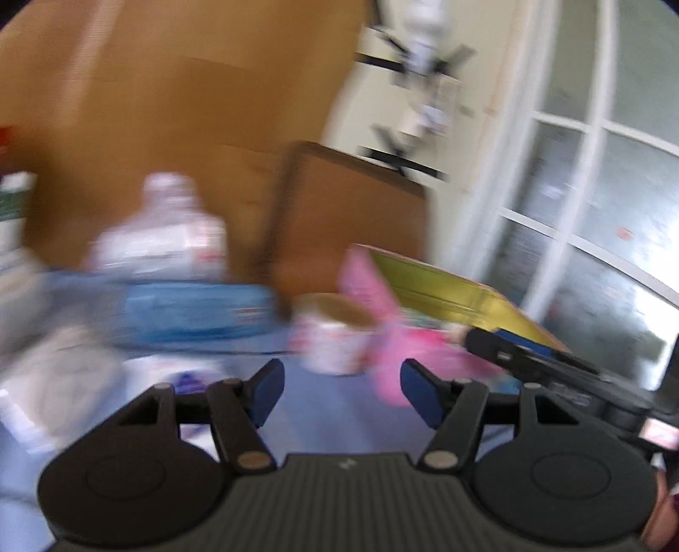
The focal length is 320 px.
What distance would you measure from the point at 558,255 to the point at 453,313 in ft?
0.855

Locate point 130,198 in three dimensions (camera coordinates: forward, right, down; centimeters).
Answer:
(36.7, -32.0, -13.8)

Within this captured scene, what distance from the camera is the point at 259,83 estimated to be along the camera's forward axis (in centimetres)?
38.4

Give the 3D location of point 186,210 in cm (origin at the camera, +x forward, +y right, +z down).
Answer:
(36.1, -21.0, -10.6)

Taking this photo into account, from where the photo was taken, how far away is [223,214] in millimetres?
458

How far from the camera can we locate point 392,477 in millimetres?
52

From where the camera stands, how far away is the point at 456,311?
24.31 inches

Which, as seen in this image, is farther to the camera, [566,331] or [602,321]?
[566,331]

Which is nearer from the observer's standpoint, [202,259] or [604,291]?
[202,259]

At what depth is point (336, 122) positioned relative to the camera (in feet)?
1.582

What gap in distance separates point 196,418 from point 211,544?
0.056 m

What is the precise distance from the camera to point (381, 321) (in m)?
0.330

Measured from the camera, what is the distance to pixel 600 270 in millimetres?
476

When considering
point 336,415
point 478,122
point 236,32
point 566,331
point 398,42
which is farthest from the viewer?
point 478,122

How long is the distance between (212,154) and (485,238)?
639 mm

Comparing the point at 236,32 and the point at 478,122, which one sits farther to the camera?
the point at 478,122

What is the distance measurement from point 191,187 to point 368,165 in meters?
0.305

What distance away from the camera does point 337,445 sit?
22.2cm

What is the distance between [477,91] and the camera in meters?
0.597

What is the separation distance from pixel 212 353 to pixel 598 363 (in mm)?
658

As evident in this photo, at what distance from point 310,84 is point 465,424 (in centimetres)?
51.3

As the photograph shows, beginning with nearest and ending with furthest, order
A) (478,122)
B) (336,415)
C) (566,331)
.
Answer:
(336,415)
(566,331)
(478,122)

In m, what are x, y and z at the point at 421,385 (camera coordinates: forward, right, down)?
(0.119, 0.029, 0.037)
